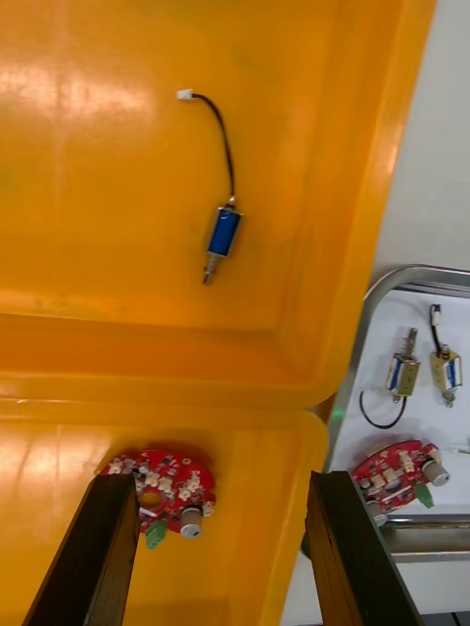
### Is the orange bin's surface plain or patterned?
plain

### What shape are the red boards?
round

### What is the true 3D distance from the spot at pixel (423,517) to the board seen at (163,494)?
9.9 inches.

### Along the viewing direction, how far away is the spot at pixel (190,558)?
13.0 inches.

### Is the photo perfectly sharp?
no, slightly blurry

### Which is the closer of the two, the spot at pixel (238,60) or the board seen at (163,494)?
The spot at pixel (238,60).

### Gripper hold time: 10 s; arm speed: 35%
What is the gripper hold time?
10 s

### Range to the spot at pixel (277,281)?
10.4 inches.

